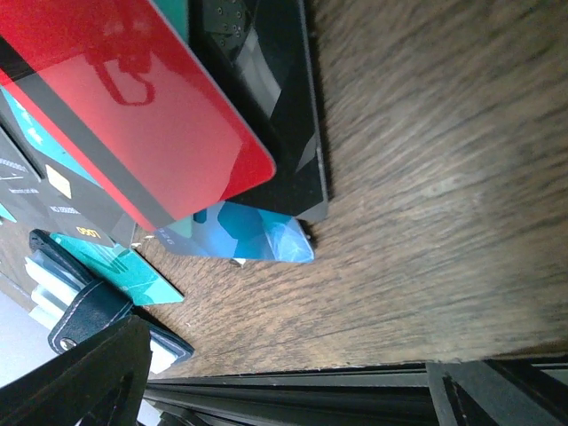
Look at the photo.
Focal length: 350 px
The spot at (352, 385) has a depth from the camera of 151 mm.
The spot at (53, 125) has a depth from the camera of 79 mm.
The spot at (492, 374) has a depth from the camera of 66 mm.
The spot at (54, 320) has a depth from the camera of 242 mm.
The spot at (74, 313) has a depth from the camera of 162 mm.
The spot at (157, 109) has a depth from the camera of 58 mm.
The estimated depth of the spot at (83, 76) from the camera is 62 mm.
